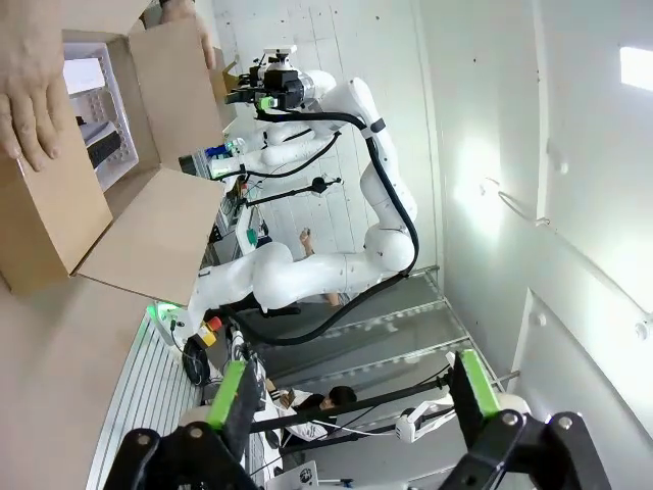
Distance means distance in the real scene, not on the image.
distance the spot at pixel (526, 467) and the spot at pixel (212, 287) approximately 0.916 m
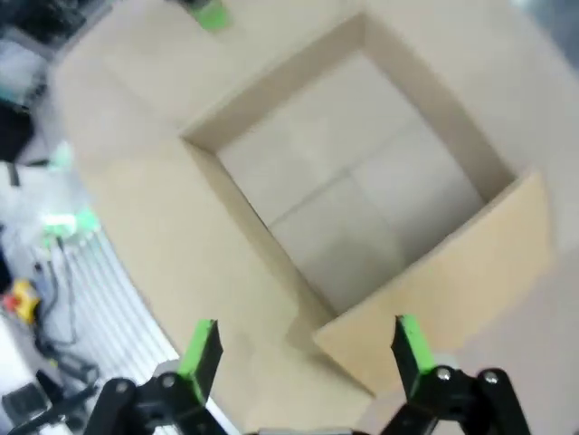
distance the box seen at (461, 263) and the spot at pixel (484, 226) approximately 0.034 m
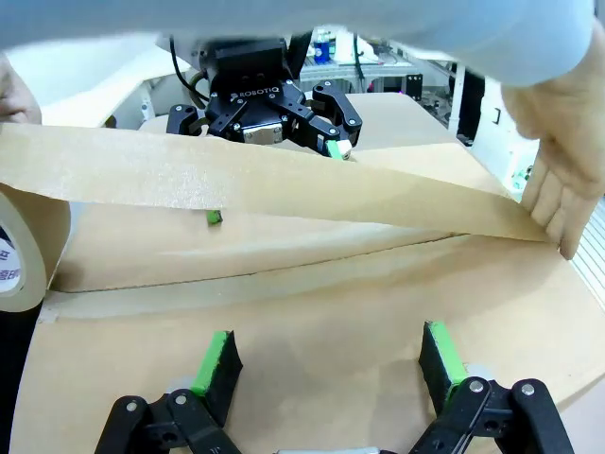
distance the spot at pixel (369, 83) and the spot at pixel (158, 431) approximately 1.304 m
